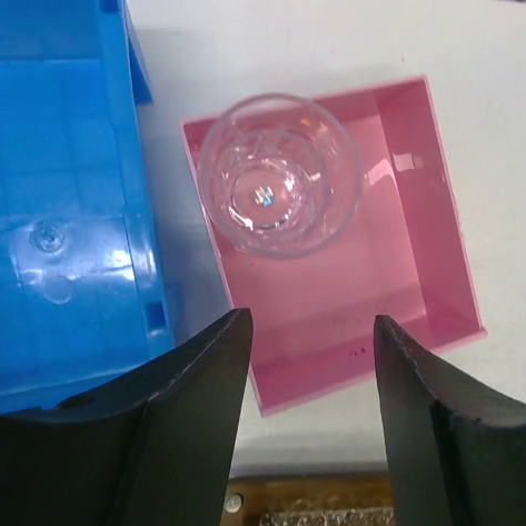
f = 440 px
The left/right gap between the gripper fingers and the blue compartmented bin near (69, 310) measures 162 mm left.
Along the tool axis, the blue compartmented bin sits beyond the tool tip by 74 mm.
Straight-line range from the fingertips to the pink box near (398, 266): 197 mm.
